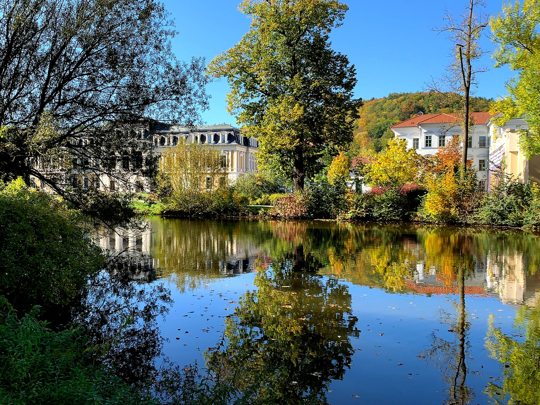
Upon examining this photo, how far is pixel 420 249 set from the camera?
17804 mm

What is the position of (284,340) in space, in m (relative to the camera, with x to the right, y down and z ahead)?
(0.22, 2.15, 7.09)

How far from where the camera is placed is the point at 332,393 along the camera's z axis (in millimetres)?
5404

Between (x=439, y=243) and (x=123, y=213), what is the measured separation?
42.9 feet

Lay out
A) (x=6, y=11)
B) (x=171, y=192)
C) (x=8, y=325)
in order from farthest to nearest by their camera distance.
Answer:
1. (x=171, y=192)
2. (x=6, y=11)
3. (x=8, y=325)

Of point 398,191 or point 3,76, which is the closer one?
point 3,76

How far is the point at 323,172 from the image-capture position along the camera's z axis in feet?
131

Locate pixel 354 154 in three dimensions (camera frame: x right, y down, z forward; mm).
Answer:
(11915, -6795, 65685)

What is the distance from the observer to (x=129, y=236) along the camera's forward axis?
2153 cm

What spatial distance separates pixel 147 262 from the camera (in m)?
14.8

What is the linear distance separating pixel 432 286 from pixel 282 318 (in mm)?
4716

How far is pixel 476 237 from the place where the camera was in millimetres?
21797

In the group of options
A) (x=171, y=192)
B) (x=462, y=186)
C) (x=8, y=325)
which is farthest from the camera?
(x=462, y=186)

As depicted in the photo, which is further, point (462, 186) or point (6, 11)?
point (462, 186)

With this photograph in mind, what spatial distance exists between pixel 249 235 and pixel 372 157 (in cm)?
1719

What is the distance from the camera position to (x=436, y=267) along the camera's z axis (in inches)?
547

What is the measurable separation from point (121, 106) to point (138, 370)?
10.4 m

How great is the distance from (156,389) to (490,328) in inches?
223

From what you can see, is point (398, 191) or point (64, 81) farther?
point (398, 191)

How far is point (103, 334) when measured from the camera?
720cm

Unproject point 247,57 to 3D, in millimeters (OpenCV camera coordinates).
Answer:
(-1572, -10067, 31906)

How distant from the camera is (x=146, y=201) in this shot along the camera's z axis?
642 inches

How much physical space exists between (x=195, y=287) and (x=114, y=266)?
12.3ft
